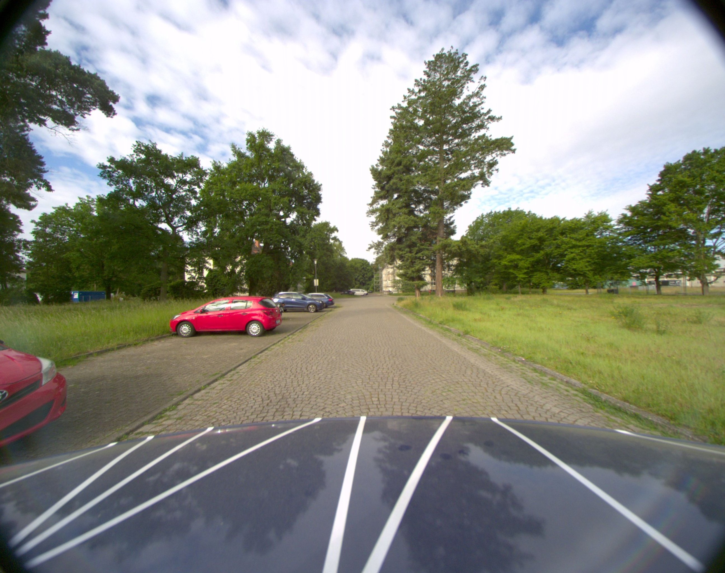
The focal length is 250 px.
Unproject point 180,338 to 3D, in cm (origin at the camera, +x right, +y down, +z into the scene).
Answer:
(-658, 175, 915)

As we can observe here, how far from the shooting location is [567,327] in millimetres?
9591

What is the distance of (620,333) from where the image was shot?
27.1 feet

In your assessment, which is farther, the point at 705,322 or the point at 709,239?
the point at 709,239

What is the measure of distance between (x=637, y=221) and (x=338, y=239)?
205ft

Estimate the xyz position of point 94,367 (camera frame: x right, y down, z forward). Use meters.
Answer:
(-6.56, 1.89, 6.19)

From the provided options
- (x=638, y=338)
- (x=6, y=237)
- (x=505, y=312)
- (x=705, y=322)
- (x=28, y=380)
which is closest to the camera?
(x=28, y=380)

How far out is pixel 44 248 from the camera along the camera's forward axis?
3449 cm

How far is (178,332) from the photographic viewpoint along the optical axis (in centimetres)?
912

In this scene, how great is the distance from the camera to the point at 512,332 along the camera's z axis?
8358 millimetres

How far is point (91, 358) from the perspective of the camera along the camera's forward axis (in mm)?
6730

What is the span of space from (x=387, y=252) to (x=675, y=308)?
75.9ft

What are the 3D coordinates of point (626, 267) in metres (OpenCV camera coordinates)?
(24.92, -2.10, 24.15)

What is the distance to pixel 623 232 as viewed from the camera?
968 inches

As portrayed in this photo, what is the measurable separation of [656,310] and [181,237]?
4511cm

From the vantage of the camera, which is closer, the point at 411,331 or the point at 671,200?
the point at 411,331

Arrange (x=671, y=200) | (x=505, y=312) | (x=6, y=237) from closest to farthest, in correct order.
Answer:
(x=505, y=312) < (x=671, y=200) < (x=6, y=237)

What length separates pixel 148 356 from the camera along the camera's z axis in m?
7.11

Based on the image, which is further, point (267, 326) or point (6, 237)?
point (6, 237)

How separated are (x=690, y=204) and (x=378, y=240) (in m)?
27.9

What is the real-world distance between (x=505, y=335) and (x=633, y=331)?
412 cm

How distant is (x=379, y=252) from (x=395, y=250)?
17.5 ft

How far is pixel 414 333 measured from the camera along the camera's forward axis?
32.0 feet
